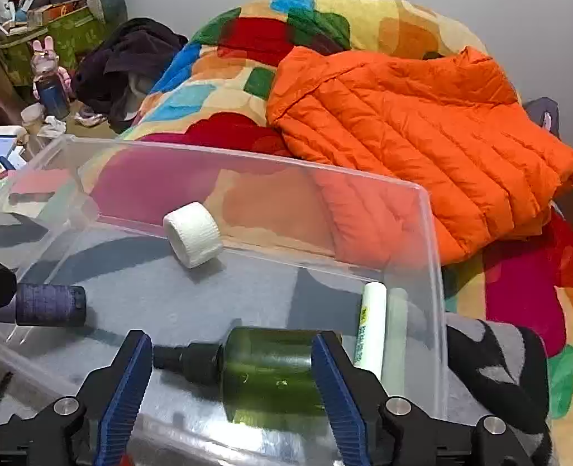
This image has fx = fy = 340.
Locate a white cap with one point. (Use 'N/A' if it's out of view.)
(193,233)
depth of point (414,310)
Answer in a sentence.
It's about 16.1 cm away.
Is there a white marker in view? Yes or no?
yes
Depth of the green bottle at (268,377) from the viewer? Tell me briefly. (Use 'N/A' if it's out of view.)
Somewhere near 13.9 cm.
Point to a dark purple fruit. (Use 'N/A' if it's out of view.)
N/A
